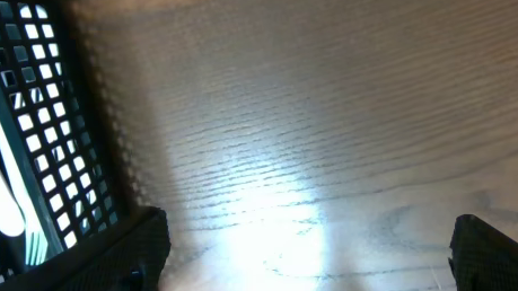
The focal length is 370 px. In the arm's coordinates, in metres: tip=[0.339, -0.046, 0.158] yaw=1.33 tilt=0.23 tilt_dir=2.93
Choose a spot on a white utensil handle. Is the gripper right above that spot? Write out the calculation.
White utensil handle: at (2, 206)
Where the gripper would land: (310, 108)
Error right in the picture: about -0.231 m
Error up in the picture: about -0.075 m
Picture right, in the arm's axes = (cos(yaw), sin(yaw)) = (cos(1.33), sin(1.33)) = (0.238, 0.971)
Picture up, in the arm's axes = (-sin(yaw), cos(yaw)) = (-0.971, 0.238)
Move = error right * picture right + error up * picture up = -0.231 * (0.238, 0.971) + (-0.075) * (-0.971, 0.238) = (0.018, -0.242) m
Target = tip + move = (0.339, -0.046) + (0.018, -0.242) = (0.357, -0.288) m
Distance to move = sqrt(0.018^2 + (-0.242)^2) = 0.243 m
Lined up (within 0.02 m)? 0.243 >= 0.02, so no
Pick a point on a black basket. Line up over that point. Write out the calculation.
Black basket: at (8, 26)
Where the gripper would land: (310, 108)
Error right in the picture: about -0.163 m
Error up in the picture: about 0.057 m
Picture right, in the arm's axes = (cos(yaw), sin(yaw)) = (cos(1.33), sin(1.33)) = (0.238, 0.971)
Picture up, in the arm's axes = (-sin(yaw), cos(yaw)) = (-0.971, 0.238)
Move = error right * picture right + error up * picture up = -0.163 * (0.238, 0.971) + 0.057 * (-0.971, 0.238) = (-0.094, -0.145) m
Target = tip + move = (0.339, -0.046) + (-0.094, -0.145) = (0.245, -0.191) m
Distance to move = sqrt((-0.094)^2 + (-0.145)^2) = 0.173 m
Lined up already (within 0.02 m)? 0.173 >= 0.02, so no
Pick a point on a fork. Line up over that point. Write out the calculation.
Fork: at (35, 240)
Where the gripper would land: (310, 108)
Error right in the picture: about -0.212 m
Error up in the picture: about -0.105 m
Picture right, in the arm's axes = (cos(yaw), sin(yaw)) = (cos(1.33), sin(1.33)) = (0.238, 0.971)
Picture up, in the arm's axes = (-sin(yaw), cos(yaw)) = (-0.971, 0.238)
Move = error right * picture right + error up * picture up = -0.212 * (0.238, 0.971) + (-0.105) * (-0.971, 0.238) = (0.051, -0.231) m
Target = tip + move = (0.339, -0.046) + (0.051, -0.231) = (0.390, -0.277) m
Distance to move = sqrt(0.051^2 + (-0.231)^2) = 0.237 m
Lined up already (within 0.02 m)? 0.237 >= 0.02, so no
